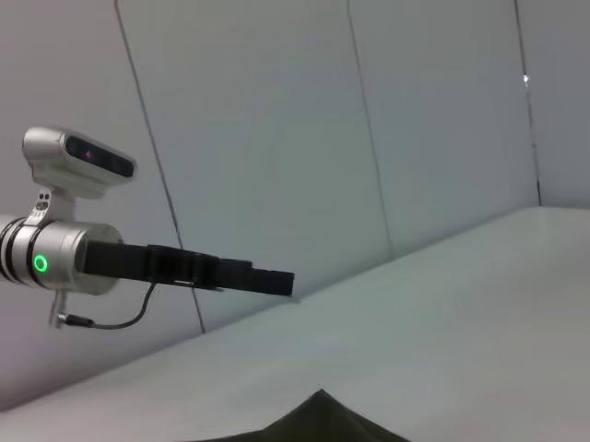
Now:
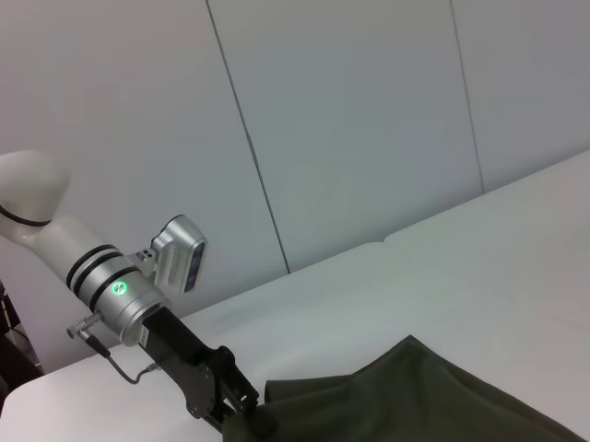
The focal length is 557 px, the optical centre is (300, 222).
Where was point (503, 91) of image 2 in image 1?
[409, 164]
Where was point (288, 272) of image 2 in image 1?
[202, 331]
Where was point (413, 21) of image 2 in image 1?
[328, 96]
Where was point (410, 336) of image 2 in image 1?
[321, 390]
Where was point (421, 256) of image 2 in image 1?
[334, 314]
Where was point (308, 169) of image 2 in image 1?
[226, 228]
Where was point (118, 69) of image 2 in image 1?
[35, 121]
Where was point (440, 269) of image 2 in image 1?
[351, 326]
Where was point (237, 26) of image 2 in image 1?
[160, 87]
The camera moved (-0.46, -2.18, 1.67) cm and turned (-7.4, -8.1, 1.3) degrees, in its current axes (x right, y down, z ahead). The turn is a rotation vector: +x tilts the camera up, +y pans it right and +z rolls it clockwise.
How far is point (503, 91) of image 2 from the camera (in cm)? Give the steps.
Match in image 1: (409, 164)
Lens distortion: small
Without the rotation = (409, 164) rotated by (7.4, 8.1, -1.3) degrees = (495, 82)
Disparity in y = 82 − 91 = -9 px, too small to triangulate
Estimated depth ≈ 96.2 cm
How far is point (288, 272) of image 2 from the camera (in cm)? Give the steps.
Match in image 1: (202, 331)
Lens distortion: small
Without the rotation = (202, 331) rotated by (7.4, 8.1, -1.3) degrees = (284, 258)
Disparity in y = 258 − 272 = -14 px
Pixels from centre = 258 − 222 = 36 px
Depth = (focal length × move down − pixels from centre × move ahead) / disparity = (557 × (-2.18) − 36 × 1.67) / (-14) = (-1214.26 − 60.12) / (-14) = -1274.38 / (-14) = 91.0 cm
